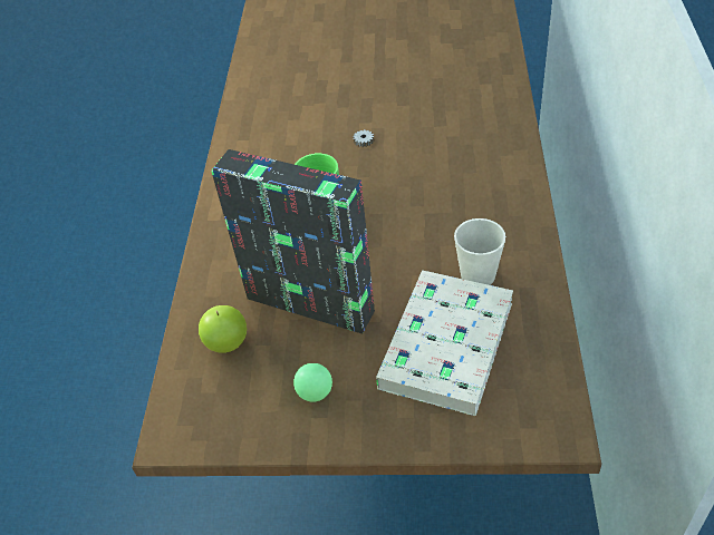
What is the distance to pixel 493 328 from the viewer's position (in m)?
1.23

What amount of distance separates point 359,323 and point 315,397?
150 mm

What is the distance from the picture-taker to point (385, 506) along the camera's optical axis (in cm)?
192.8

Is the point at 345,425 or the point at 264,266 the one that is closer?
the point at 345,425

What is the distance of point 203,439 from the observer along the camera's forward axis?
117.2cm

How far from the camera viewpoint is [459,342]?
47.70 inches

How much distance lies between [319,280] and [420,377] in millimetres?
210

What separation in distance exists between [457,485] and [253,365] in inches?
34.94

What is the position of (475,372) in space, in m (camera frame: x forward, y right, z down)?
(1.173, 0.173, 0.153)

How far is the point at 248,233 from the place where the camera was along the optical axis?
1.21 m

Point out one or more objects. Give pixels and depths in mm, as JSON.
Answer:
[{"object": "book", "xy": [446, 342], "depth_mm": 1214}, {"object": "ball", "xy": [312, 382], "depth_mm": 1162}, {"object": "box", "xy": [298, 237], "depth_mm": 1166}, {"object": "cup", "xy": [479, 241], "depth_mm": 1325}]

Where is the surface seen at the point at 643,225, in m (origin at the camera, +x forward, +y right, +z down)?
(1.402, 0.497, -0.073)

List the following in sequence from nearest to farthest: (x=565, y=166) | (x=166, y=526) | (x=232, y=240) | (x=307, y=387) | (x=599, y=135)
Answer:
1. (x=307, y=387)
2. (x=232, y=240)
3. (x=599, y=135)
4. (x=166, y=526)
5. (x=565, y=166)

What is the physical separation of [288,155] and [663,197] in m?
0.70

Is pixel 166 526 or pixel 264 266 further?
pixel 166 526

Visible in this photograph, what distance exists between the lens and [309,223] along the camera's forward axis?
1131 millimetres

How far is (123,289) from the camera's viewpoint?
8.121 ft

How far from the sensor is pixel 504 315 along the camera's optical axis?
1239 millimetres
